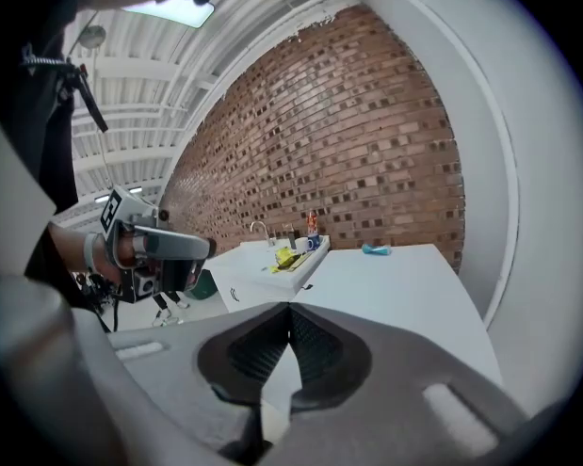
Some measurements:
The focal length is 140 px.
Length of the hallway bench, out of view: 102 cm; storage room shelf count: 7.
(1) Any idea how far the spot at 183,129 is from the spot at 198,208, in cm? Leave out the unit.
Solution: 120.1
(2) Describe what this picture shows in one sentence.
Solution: A fisheye view from a gripper looks toward a white counter with a sink and a few items on it, in front of a brick wall, with a person's hand holding another gripper device at the left.
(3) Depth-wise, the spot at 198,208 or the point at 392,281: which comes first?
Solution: point at 392,281
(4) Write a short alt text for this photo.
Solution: Wide-angle gripper view of a white counter and sink by a brick wall.
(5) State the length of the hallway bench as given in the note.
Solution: 102 cm
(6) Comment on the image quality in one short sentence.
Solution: The image is fairly bright but soft, with strong fisheye distortion and dark corners.
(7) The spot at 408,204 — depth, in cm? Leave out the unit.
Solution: 64.5
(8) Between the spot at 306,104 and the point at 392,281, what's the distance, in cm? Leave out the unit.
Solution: 110.8
